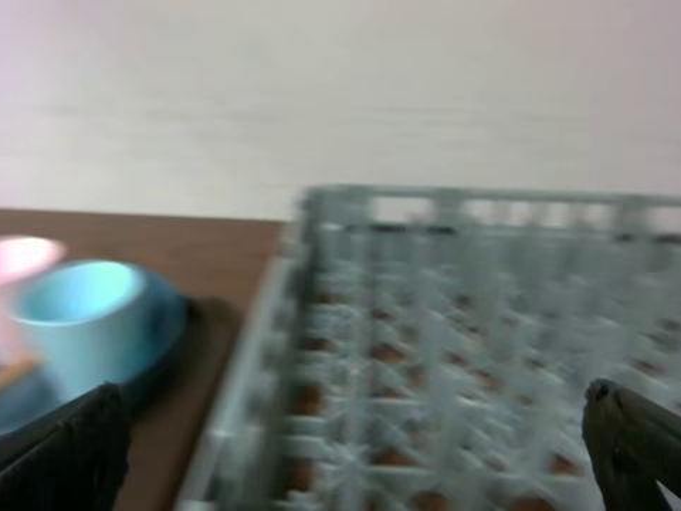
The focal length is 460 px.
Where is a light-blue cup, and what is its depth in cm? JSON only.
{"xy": [92, 295], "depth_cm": 33.6}
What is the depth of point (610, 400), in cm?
8.6
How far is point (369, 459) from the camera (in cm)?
28.7
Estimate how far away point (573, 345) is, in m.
0.39
